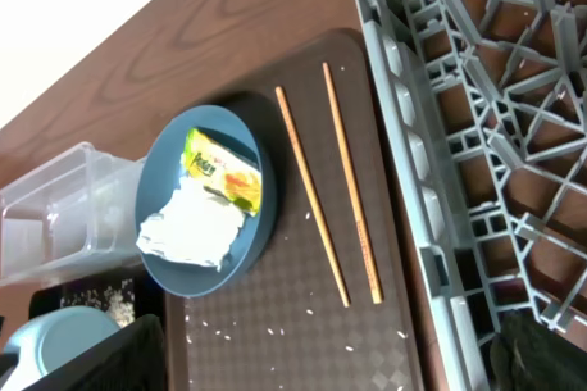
Relative to the dishwasher rack seen at x=567, y=81, is steering to the left a move away from or toward it? away from
If the bowl seen at x=189, y=281 were knocked straight sideways toward the farther of the photo's left and right edges, which edge would it head for, left or right? right
